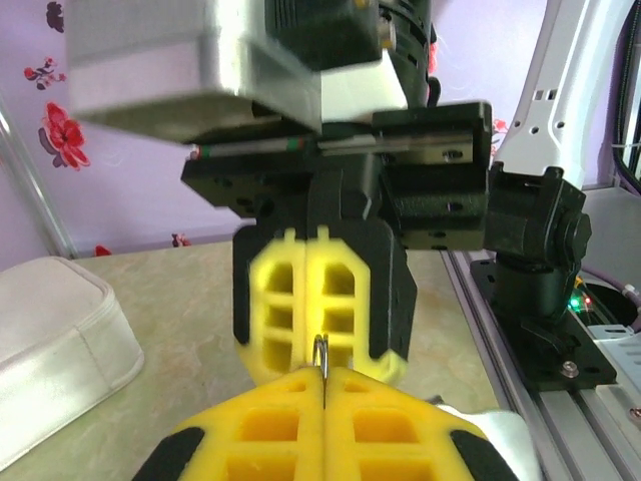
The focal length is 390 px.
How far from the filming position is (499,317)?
1.285ft

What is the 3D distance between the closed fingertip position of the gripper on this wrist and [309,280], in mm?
29

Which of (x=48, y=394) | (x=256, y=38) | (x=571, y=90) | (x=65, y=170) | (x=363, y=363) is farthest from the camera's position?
(x=65, y=170)

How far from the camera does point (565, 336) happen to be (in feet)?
1.159

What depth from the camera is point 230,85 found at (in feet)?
0.223

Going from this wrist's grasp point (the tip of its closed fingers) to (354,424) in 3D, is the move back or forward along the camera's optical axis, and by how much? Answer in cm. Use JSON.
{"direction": "back", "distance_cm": 2.5}

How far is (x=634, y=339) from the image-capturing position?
350mm

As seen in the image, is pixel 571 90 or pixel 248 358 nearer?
pixel 248 358

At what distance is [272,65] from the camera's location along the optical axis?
7.6 centimetres

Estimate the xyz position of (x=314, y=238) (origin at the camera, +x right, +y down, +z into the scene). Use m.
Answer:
(-0.002, 0.000, 0.118)

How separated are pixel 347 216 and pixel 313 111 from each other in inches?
1.24

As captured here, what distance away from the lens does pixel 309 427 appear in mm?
65

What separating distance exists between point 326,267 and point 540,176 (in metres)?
0.269

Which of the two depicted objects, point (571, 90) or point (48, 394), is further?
point (48, 394)

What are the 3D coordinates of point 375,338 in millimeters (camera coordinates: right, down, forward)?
(15, 27, 110)

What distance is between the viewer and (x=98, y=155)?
2.336ft

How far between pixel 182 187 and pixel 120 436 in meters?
0.472

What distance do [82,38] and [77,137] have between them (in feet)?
2.467

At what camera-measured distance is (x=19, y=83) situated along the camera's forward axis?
66.5 cm

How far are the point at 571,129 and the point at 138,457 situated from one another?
0.443m

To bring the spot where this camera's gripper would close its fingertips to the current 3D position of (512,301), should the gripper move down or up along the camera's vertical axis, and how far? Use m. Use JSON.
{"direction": "down", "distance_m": 0.028}

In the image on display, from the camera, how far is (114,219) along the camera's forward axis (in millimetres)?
768

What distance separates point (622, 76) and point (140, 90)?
72.9cm

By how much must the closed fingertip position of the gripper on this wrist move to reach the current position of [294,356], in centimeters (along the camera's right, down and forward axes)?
(-0.9, 0.5, 2.3)

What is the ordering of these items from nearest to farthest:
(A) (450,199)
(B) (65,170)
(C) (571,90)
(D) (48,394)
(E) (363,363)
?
(E) (363,363), (A) (450,199), (C) (571,90), (D) (48,394), (B) (65,170)

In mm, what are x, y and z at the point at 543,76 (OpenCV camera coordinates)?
(182, -134, 319)

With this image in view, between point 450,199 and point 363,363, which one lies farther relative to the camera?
point 450,199
